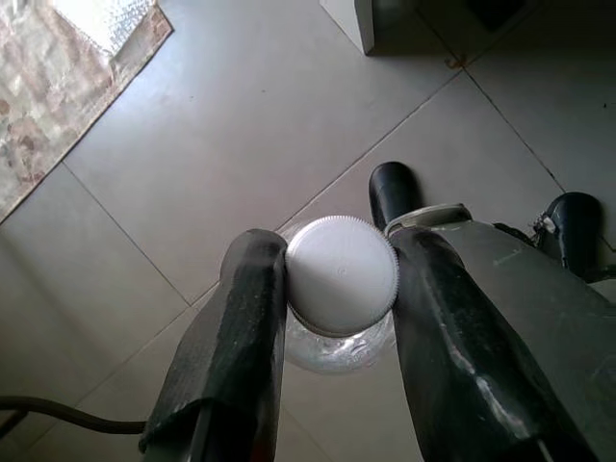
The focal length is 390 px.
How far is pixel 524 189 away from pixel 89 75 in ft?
2.26

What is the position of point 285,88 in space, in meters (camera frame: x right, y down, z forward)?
(-0.039, -0.216, 0.583)

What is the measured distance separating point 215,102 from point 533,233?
51.4 centimetres

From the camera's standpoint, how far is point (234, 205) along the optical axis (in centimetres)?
63.7

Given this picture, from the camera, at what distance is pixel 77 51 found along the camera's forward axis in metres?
0.62

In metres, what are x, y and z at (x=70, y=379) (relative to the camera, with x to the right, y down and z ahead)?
(-0.485, 0.297, 0.786)

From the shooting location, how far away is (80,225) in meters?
0.69

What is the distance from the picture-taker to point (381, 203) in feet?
1.85

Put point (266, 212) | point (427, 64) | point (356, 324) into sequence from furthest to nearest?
point (266, 212)
point (427, 64)
point (356, 324)

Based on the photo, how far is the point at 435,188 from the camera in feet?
1.90

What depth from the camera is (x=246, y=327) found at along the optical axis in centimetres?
6.1

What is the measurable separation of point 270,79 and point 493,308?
578 millimetres

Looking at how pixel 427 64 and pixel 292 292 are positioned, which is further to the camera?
pixel 427 64

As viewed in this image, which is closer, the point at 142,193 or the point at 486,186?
the point at 486,186

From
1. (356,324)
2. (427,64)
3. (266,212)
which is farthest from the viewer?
(266,212)

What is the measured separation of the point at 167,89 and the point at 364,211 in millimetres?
362

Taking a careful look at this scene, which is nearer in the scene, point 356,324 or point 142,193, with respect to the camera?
point 356,324

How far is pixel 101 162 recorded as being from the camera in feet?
2.16

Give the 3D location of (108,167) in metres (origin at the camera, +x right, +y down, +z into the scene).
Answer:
(-0.344, -0.109, 0.659)

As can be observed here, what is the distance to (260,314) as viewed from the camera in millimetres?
65

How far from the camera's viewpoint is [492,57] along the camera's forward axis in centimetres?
52.9

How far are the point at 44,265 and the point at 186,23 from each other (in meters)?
0.51

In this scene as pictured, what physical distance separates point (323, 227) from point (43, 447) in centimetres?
106.5
